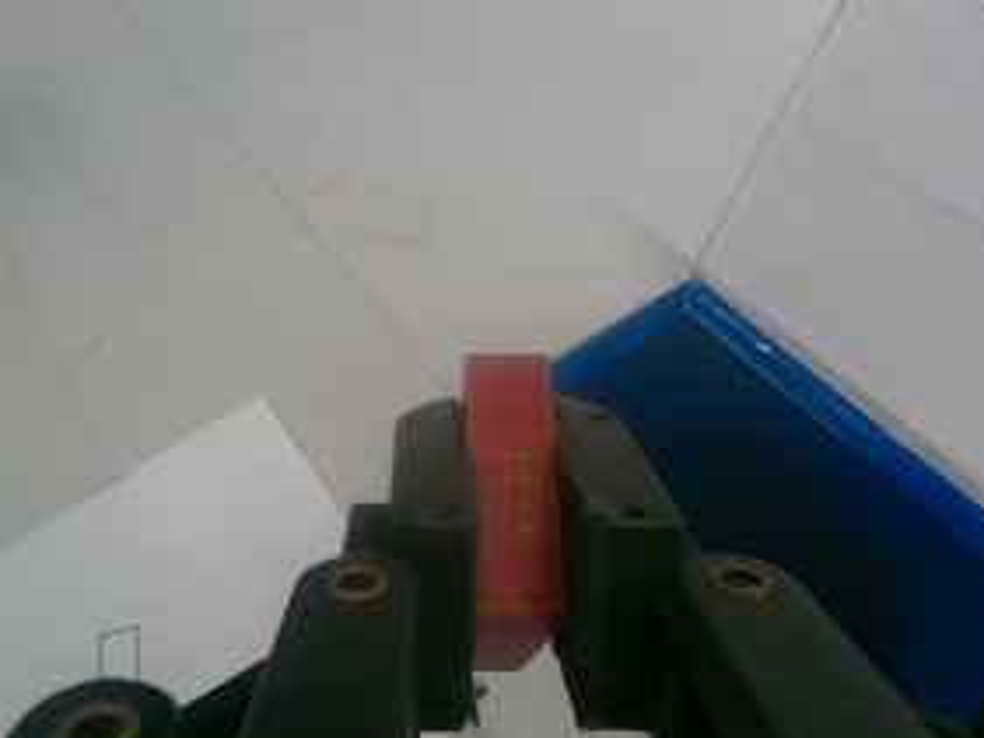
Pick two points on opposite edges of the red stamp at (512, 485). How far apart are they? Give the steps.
True span ~ 4.0 cm
Edges: (506, 356), (522, 667)
Apparent span = sqrt((522 - 506)**2 + (667 - 356)**2) = 311 px
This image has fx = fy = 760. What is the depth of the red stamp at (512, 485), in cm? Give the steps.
Depth = focal length * true span / apparent span = 760 * 4.0 / 311 = 9.8 cm
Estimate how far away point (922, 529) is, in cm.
16.6
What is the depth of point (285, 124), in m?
0.292
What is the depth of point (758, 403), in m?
0.187
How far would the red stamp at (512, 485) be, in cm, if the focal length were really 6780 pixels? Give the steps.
Depth = focal length * true span / apparent span = 6780 * 4.0 / 311 = 87.2 cm
